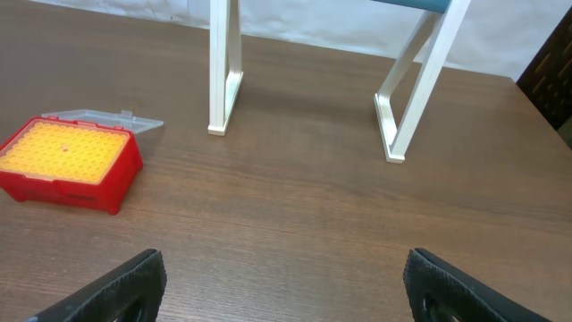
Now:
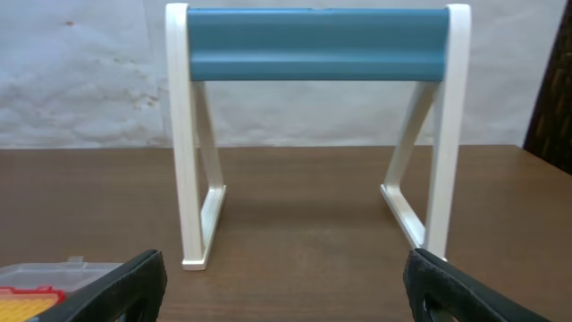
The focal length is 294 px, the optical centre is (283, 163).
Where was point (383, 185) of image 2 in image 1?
[377, 94]
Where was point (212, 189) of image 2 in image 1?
[232, 73]
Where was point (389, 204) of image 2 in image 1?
[376, 110]
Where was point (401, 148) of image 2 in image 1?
[400, 64]
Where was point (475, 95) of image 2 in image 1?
[492, 21]
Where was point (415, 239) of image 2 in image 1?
[387, 140]
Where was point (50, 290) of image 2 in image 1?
[122, 129]
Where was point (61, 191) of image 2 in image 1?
[99, 54]
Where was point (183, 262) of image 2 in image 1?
[209, 127]
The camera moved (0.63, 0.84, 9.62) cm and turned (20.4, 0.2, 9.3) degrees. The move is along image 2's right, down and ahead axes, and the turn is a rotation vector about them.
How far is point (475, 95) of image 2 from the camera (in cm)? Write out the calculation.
In image 1: (492, 21)
Lens distortion: small
Without the rotation = (492, 21) rotated by (-20.4, -0.2, -9.3) degrees = (452, 108)
Shift in x = 452 − 475 = -23 px
Pixels from centre = 452 − 283 = 169 px
Depth = (focal length × move right − pixels from centre × move ahead) ÷ shift = (294 × 0.63 − 169 × 9.62) ÷ (-23) = (185.22 − 1625.78) ÷ (-23) = -1440.56 ÷ (-23) = 62.6 cm
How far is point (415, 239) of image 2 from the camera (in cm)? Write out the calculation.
In image 1: (387, 140)
Lens distortion: small
Without the rotation = (387, 140) rotated by (-20.4, -0.2, -9.3) degrees = (392, 229)
Shift in x = 392 − 415 = -23 px
Pixels from centre = 392 − 283 = 109 px
Depth = (focal length × move right − pixels from centre × move ahead) ÷ shift = (294 × 0.63 − 109 × 9.62) ÷ (-23) = (185.22 − 1048.58) ÷ (-23) = -863.36 ÷ (-23) = 37.5 cm
